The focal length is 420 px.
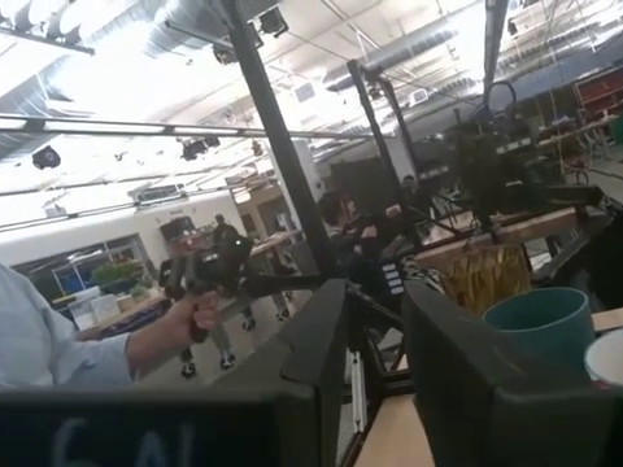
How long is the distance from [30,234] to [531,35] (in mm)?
5062

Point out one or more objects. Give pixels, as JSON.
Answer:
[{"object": "person", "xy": [4, 339]}, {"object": "teal cup", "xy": [549, 323]}]

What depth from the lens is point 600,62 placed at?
12.874ft

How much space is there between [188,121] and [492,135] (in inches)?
134.53

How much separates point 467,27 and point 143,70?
3.00 m

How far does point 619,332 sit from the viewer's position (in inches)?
11.31

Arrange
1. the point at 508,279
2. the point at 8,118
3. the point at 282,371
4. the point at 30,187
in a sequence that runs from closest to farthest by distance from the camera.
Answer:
1. the point at 282,371
2. the point at 508,279
3. the point at 8,118
4. the point at 30,187

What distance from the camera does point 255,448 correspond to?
0.04 meters

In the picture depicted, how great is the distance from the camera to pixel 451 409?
7.8 centimetres

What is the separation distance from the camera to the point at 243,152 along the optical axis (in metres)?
4.50

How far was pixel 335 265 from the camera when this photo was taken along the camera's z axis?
77.3 centimetres

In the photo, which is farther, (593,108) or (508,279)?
(593,108)

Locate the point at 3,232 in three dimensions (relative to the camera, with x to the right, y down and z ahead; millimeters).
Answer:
(-2581, -6, 3661)

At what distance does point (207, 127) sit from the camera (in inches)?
148.08

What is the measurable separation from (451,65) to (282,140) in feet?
12.73

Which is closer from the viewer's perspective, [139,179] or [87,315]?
[87,315]

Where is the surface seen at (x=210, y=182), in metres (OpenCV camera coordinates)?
(-1.037, -0.537, 4.418)

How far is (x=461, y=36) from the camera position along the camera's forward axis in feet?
12.86
